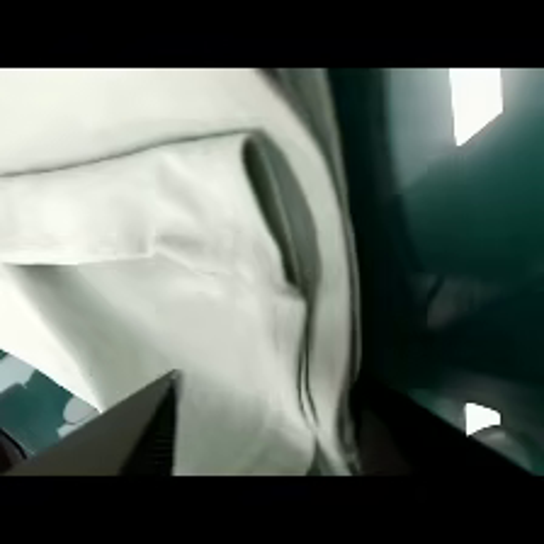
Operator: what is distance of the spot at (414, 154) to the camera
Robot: That's 5.0 inches.
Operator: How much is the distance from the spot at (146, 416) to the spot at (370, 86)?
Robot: I get 3.6 inches.
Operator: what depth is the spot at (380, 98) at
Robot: I'd estimate 4.9 inches.
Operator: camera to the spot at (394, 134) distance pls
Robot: It's roughly 5.0 inches from the lens.
